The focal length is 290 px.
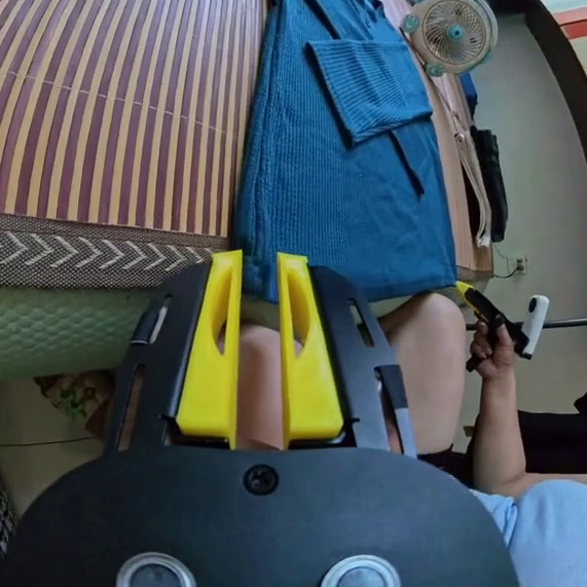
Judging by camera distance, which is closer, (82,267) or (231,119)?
(82,267)

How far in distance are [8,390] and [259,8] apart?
83.3 centimetres

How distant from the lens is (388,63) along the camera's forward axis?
1.509 feet

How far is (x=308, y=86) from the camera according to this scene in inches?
10.51

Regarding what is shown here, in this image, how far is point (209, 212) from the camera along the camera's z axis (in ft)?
0.64

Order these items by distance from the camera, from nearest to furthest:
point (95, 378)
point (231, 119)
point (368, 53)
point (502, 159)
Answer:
1. point (231, 119)
2. point (368, 53)
3. point (95, 378)
4. point (502, 159)

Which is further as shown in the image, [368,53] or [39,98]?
[368,53]

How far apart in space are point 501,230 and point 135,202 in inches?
46.97

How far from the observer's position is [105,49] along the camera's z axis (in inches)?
4.65

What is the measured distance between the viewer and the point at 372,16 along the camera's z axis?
0.45 metres

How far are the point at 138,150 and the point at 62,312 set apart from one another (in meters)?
0.11

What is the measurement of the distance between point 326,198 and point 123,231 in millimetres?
216

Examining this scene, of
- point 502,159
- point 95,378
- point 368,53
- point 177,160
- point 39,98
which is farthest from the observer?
point 502,159

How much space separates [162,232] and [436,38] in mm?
1156

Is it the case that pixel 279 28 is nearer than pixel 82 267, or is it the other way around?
pixel 82 267

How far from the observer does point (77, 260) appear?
130 mm

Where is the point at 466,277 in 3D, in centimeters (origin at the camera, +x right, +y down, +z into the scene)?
(54.3, -3.8, 82.5)

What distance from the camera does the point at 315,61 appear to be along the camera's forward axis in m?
0.27

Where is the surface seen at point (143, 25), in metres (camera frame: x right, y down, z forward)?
(-0.105, -0.196, 0.132)

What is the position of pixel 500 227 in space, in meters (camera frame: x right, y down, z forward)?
(0.792, -0.220, 0.930)

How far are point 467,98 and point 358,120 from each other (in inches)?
63.55

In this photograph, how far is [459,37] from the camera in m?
0.66

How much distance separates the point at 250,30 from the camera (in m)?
0.20
